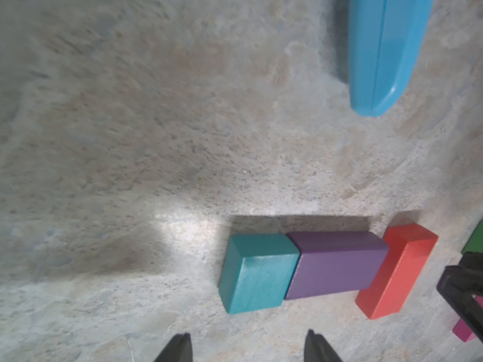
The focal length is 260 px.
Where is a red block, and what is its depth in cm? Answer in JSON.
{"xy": [411, 241], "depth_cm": 14.4}
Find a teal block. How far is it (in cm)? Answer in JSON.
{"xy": [261, 260], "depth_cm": 10.5}
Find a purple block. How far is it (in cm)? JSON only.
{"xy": [342, 257], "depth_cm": 12.5}
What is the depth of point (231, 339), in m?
0.145
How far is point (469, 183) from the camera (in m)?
0.169
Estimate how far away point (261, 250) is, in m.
0.108
